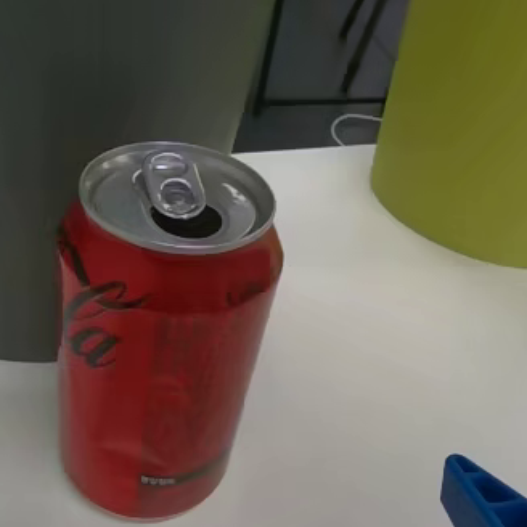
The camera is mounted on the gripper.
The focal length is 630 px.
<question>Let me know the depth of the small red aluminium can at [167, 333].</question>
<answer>16.7 centimeters</answer>
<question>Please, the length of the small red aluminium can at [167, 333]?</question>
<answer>13.1 centimeters</answer>
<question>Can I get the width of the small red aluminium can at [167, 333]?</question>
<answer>6.1 centimeters</answer>
